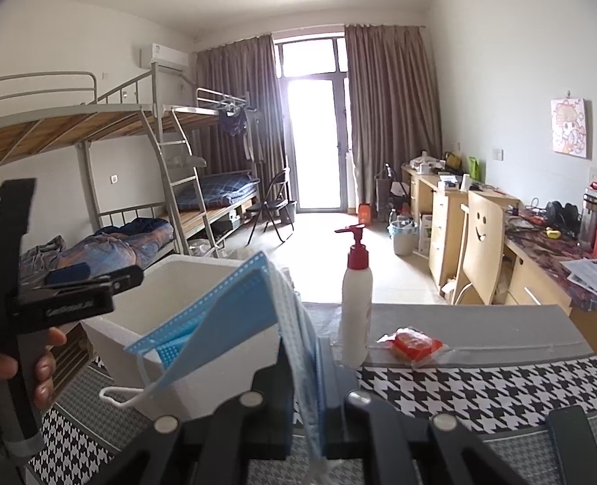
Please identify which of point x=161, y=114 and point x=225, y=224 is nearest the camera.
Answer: point x=161, y=114
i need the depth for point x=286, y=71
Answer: 3.46 metres
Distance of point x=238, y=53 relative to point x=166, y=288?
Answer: 4.15 metres
